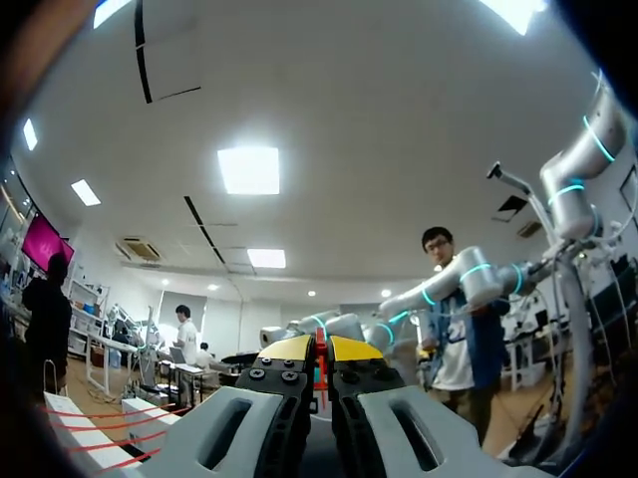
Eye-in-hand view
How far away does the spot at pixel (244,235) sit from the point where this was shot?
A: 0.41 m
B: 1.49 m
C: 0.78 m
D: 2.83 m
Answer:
D
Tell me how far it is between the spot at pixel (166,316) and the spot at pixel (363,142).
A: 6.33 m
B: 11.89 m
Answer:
A
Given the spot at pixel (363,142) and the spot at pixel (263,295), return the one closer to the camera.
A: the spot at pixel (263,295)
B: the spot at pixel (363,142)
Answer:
B
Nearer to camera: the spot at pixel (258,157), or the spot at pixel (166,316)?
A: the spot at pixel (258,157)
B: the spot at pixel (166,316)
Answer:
A
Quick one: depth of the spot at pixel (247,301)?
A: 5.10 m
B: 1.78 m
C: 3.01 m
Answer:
A
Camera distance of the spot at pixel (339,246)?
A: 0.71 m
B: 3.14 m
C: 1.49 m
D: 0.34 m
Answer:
B
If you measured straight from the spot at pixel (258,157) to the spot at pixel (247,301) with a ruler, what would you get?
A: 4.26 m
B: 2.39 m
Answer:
A
